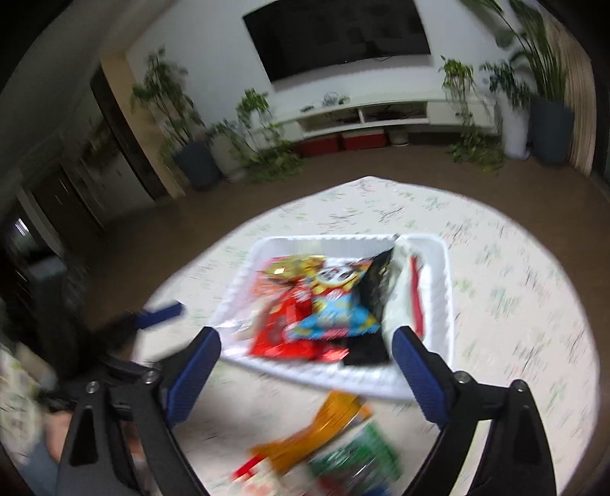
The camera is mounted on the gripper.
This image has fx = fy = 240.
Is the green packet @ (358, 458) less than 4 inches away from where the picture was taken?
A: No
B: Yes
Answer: A
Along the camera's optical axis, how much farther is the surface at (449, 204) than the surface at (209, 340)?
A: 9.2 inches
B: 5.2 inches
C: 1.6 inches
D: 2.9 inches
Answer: A
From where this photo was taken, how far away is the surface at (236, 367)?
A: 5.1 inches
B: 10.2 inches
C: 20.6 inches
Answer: B
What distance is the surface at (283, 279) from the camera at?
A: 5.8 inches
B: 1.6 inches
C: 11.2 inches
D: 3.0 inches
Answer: C
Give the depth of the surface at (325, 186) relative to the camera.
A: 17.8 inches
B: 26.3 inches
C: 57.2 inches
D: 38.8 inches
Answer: C
